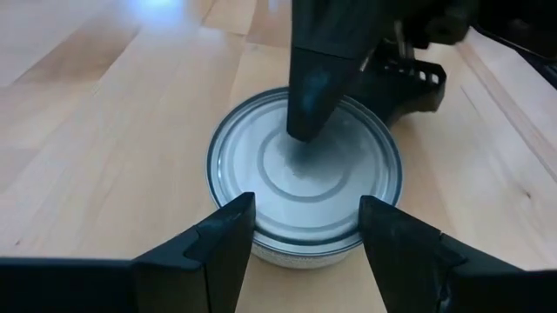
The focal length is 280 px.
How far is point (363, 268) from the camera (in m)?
0.13
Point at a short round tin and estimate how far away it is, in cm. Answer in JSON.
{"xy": [304, 177], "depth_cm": 11.3}
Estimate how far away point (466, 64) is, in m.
0.24
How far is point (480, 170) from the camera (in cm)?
16.3
